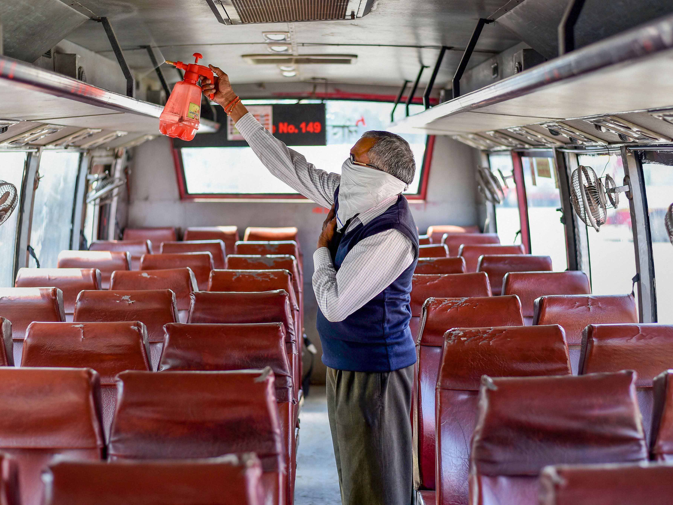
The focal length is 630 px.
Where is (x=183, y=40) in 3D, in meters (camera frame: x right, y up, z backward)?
(-1.42, 1.97, -5.88)

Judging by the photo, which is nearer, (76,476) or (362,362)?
(76,476)

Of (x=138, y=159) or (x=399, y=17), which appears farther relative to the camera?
(x=138, y=159)

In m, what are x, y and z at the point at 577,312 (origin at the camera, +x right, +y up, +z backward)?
(1.46, -0.37, -3.76)

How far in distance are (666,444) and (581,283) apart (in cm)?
275

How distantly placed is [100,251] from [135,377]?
4689mm

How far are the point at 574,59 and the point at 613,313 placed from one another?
74.9 inches

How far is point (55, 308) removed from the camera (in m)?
4.06

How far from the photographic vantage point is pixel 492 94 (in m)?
3.69

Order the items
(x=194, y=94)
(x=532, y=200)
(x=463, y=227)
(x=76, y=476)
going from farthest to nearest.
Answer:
(x=463, y=227) > (x=532, y=200) > (x=194, y=94) > (x=76, y=476)

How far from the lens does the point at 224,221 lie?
9814mm

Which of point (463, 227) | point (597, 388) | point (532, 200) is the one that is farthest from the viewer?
point (463, 227)

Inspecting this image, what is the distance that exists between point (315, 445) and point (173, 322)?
274 centimetres

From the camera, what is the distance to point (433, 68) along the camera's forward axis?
672 cm

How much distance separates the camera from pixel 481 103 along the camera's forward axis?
13.4 feet

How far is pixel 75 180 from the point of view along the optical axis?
25.9ft

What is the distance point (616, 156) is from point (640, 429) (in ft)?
13.0

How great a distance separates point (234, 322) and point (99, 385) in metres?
1.45

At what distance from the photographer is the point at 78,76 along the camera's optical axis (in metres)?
5.18

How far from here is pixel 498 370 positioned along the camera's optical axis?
257cm

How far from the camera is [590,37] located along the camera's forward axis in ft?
10.6

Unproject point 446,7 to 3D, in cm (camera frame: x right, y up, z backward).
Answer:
(80, 178, -454)

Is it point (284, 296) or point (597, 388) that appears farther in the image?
point (284, 296)
